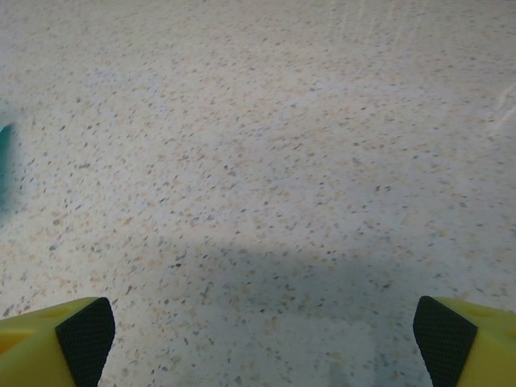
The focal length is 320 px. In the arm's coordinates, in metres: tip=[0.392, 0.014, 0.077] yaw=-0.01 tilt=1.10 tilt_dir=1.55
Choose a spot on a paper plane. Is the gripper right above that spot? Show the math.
Paper plane: pixel (4, 160)
Going straight down, the gripper lands at: (262, 356)
Gap right in the picture ≈ -0.177 m
Gap up in the picture ≈ 0.122 m
Picture right, in the arm's axes = (cos(yaw), sin(yaw)) = (cos(-0.01), sin(-0.01)) = (1.000, -0.010)
Picture up, in the arm's axes = (-sin(yaw), cos(yaw)) = (0.010, 1.000)
Move = gap right × picture right + gap up × picture up = -0.177 × (1.000, -0.010) + 0.122 × (0.010, 1.000) = (-0.176, 0.124) m
New position = tip + move = (0.392, 0.014) + (-0.176, 0.124) = (0.216, 0.138) m
Length of the move = √((-0.176)² + 0.124²) = 0.215 m
Lined up (within 0.02 m)? 0.215 ≥ 0.02, so no
